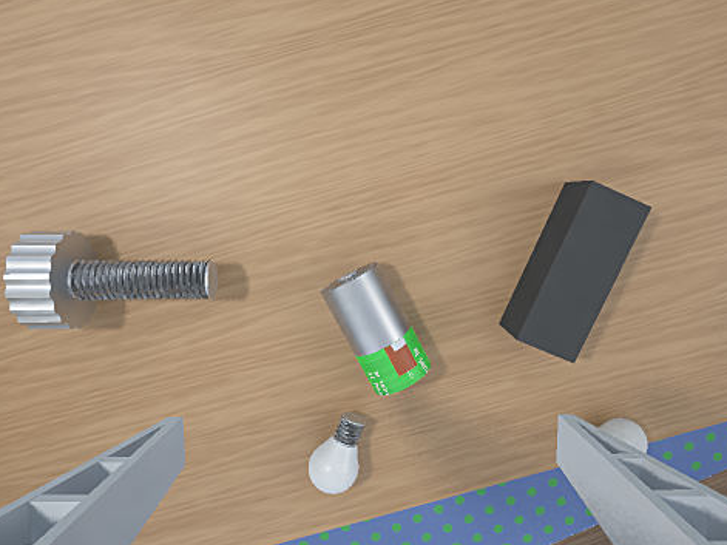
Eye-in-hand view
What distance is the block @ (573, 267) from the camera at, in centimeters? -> 25.5 centimetres
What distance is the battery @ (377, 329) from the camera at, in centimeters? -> 26.0 centimetres
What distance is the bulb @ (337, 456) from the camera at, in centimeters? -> 27.9 centimetres
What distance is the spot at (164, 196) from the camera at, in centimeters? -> 28.3 centimetres
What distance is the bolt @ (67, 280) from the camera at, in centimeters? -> 25.5 centimetres
